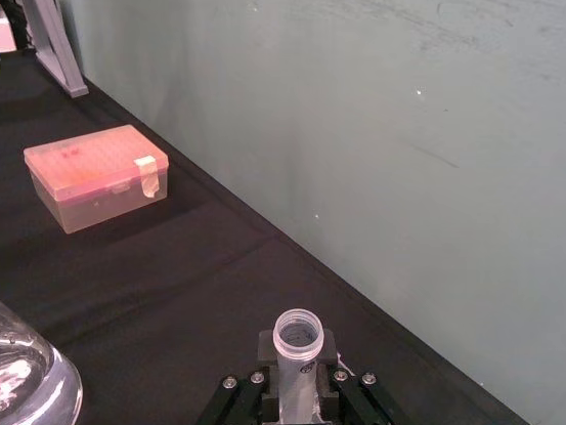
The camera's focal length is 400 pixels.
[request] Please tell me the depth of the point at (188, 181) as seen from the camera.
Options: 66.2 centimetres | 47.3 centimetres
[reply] 47.3 centimetres
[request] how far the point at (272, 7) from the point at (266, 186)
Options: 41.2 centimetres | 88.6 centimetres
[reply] 41.2 centimetres
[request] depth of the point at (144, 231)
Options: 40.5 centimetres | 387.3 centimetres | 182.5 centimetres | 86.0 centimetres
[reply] 40.5 centimetres
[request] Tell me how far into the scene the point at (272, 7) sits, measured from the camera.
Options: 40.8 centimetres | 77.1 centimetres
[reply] 77.1 centimetres
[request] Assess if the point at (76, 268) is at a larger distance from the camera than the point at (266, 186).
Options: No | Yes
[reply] No
